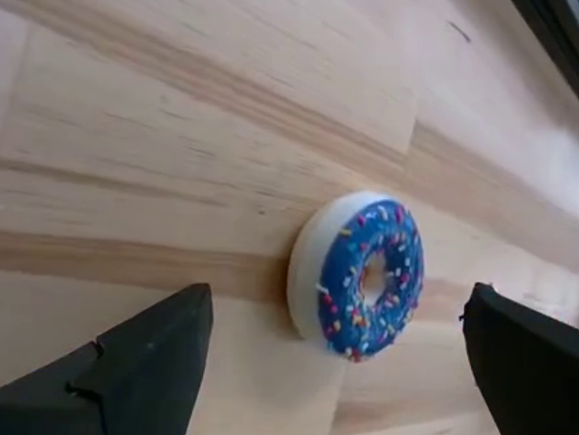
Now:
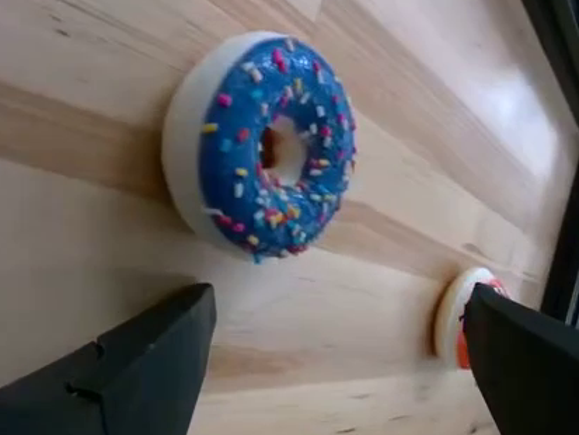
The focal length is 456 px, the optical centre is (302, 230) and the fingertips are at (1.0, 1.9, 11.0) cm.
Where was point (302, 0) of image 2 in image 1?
[398, 142]
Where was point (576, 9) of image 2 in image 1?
out of view
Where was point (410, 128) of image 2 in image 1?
[476, 212]
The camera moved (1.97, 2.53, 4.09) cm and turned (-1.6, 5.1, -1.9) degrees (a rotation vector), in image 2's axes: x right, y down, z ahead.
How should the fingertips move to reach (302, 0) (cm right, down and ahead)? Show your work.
Same point in image 1: (398, 142)
Lens distortion: small
Corrected for the turn = (398, 142) rotated by (1.6, -5.1, 1.9) degrees = (360, 133)
Disparity in y = 133 - 0 = 133 px
Pixels from centre = 133 - 230 = -97 px
Depth = (focal length * move down - pixels from centre * move ahead) / disparity = (456 * 2.53 - (-97) * 4.09) / 133 = (1153.68 - (-396.73)) / 133 = 1550.41 / 133 = 11.7 cm
Right of the camera = (x - centre x) * depth / focal length = (302 - 302) * 11.7 / 456 = 0.0 cm
Down from the camera = (y - centre y) * depth / focal length = (0 - 230) * 11.7 / 456 = -5.9 cm
Offset = (right, down, depth) - fingertips = (0.0, -5.9, 11.7) - (1.0, 1.9, 11.0) = (-1.0, -7.8, 0.7) cm
Between the fingers? no
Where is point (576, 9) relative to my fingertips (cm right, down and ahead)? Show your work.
Same point in image 1: out of view, so can't triangulate
Depth ≈ 22.3 cm
Right of the camera ≈ 13.6 cm
Down from the camera ≈ -11.0 cm
Offset = (right, down, depth) - fingertips = (13.6, -11.0, 22.3) - (1.0, 1.9, 11.0) = (12.6, -12.9, 11.3) cm
Between the fingers? no
